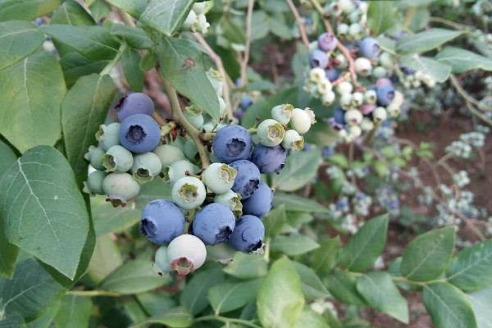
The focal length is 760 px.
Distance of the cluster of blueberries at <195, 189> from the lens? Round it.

26 cm

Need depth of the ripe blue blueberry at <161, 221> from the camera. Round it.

26 cm

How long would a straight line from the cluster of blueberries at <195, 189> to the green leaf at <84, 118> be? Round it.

6 cm

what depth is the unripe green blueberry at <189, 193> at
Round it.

26 cm

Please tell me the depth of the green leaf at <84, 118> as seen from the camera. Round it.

30 cm

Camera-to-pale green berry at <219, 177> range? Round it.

26 cm

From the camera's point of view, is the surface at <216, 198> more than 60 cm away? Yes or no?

No

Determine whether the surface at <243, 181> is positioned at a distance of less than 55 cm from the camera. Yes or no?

Yes

